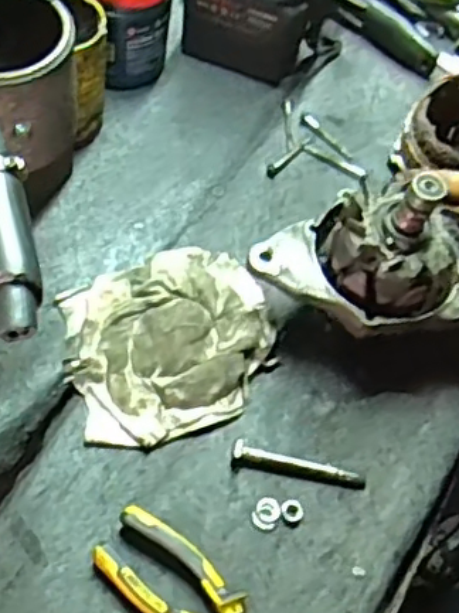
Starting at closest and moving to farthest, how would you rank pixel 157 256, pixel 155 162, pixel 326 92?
pixel 157 256 < pixel 155 162 < pixel 326 92

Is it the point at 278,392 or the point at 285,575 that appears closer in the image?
the point at 285,575

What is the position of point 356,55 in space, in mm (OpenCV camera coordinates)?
(131, -264, 863)

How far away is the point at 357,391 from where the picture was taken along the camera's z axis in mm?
655

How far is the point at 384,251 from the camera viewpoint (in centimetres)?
58.1

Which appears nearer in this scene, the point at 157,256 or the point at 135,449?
the point at 135,449

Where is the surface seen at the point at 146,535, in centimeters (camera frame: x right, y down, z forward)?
(-5.8, 15.9, 53.7)

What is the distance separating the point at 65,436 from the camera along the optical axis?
0.587 meters

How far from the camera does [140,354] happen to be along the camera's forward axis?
61.2cm

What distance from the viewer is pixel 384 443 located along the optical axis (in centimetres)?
62.9

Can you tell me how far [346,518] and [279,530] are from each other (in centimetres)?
5.1

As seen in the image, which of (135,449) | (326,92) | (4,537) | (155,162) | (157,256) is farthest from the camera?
(326,92)

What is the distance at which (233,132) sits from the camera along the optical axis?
771 mm

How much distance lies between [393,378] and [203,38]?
0.386 metres

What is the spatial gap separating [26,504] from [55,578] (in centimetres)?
5.8

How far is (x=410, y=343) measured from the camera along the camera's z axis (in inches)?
26.26

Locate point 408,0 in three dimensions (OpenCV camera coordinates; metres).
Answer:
(0.191, -0.331, 0.897)

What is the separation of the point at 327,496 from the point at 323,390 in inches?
3.56

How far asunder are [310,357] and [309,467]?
101 millimetres

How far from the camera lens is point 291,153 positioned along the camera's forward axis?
76.4cm

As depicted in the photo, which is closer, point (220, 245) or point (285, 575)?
point (285, 575)

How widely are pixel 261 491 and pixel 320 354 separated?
13.1 cm

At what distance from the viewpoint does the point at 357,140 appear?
2.620 feet
